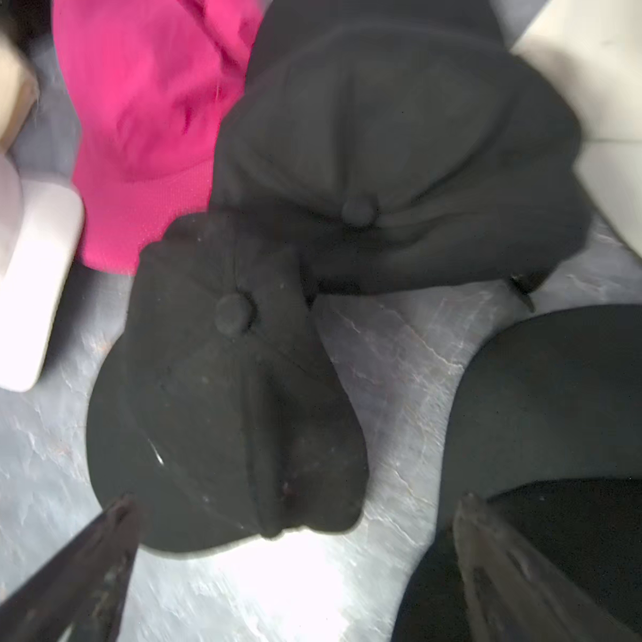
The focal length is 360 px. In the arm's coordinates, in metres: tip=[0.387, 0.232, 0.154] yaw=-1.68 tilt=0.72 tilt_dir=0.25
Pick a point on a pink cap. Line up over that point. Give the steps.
Pink cap: pixel (153, 59)
Where the gripper would land: (337, 472)
Gap right in the image ≈ -0.127 m
Gap up in the image ≈ 0.241 m
Image right, in the arm's axes = (cos(yaw), sin(yaw)) = (cos(-1.68), sin(-1.68)) = (-0.109, -0.994)
Image up, in the arm's axes = (-sin(yaw), cos(yaw)) = (0.994, -0.109)
Move = gap right × image right + gap up × image up = -0.127 × (-0.109, -0.994) + 0.241 × (0.994, -0.109) = (0.253, 0.100) m
Goal = tip + move = (0.387, 0.232) + (0.253, 0.100) = (0.640, 0.332) m
Distance to move = √(0.253² + 0.100²) = 0.272 m
Lined up before moving (within 0.02 m)? 0.272 ≥ 0.02, so no
